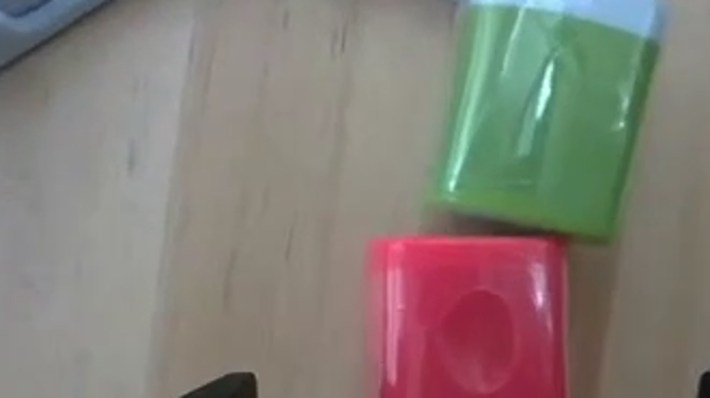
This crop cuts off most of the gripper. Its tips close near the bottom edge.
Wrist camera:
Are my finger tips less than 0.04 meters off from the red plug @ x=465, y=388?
Yep.
